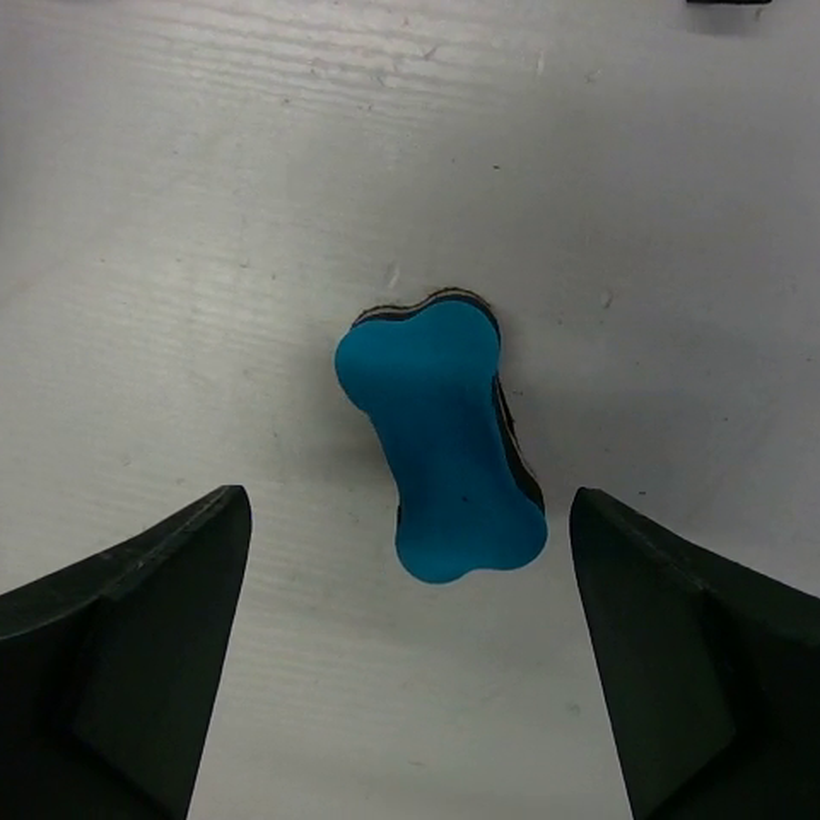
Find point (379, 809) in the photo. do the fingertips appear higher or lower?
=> Higher.
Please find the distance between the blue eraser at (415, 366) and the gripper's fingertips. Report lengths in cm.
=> 2.9 cm.
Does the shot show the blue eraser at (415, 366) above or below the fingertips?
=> Above.
